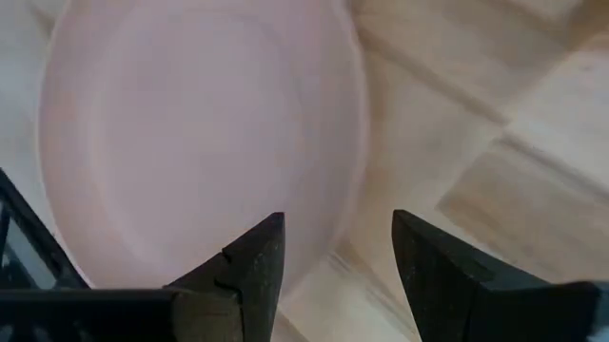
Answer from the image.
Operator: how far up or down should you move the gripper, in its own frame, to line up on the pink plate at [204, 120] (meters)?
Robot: Up by 0.022 metres
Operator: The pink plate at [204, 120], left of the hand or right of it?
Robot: Left
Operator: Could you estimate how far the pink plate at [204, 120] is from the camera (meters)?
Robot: Approx. 0.174 metres
